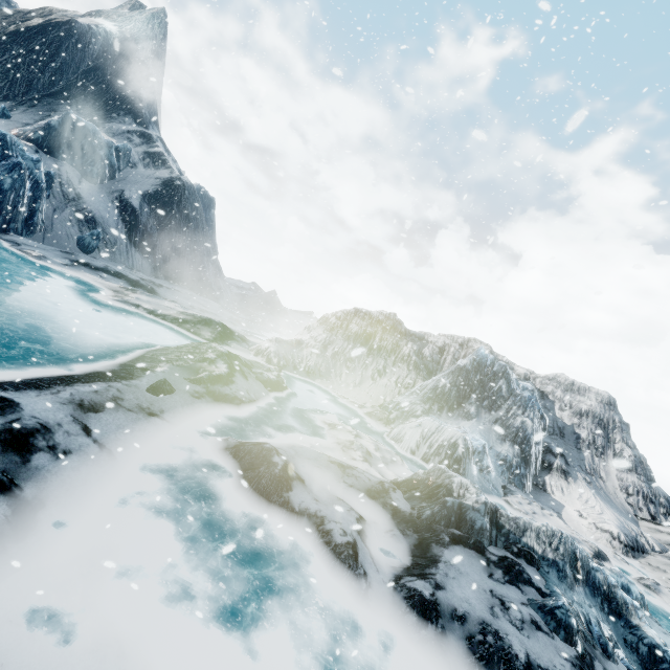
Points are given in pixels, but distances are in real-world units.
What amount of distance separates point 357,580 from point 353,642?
664 millimetres

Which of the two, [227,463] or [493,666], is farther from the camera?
[227,463]

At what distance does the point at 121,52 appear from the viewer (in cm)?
4269

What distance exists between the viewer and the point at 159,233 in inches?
1223

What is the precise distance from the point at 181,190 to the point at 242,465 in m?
35.6

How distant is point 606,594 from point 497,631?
336 cm

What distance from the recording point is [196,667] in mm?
2973

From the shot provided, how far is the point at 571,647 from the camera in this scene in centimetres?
452

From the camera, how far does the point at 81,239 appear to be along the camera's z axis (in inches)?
957

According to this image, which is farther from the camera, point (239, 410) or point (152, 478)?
point (239, 410)

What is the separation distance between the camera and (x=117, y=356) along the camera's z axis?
904 cm

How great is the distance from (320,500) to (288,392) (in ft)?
23.2

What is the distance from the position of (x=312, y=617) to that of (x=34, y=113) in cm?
4845

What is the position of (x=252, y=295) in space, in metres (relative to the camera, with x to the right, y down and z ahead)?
(-11.71, -5.60, 47.75)

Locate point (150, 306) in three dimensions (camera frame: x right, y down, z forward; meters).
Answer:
(-9.01, -1.40, 16.34)

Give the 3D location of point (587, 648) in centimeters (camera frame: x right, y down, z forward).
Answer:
(358, 443, 474)

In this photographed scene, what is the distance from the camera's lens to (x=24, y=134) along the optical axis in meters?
25.8

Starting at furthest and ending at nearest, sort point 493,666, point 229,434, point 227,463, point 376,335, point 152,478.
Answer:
point 376,335 → point 229,434 → point 227,463 → point 152,478 → point 493,666

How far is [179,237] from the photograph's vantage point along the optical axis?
32.6m

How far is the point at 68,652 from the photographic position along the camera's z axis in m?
2.61

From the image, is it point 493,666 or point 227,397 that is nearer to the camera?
point 493,666

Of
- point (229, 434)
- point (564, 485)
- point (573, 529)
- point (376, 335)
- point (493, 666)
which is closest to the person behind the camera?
point (493, 666)

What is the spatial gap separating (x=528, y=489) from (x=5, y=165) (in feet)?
109
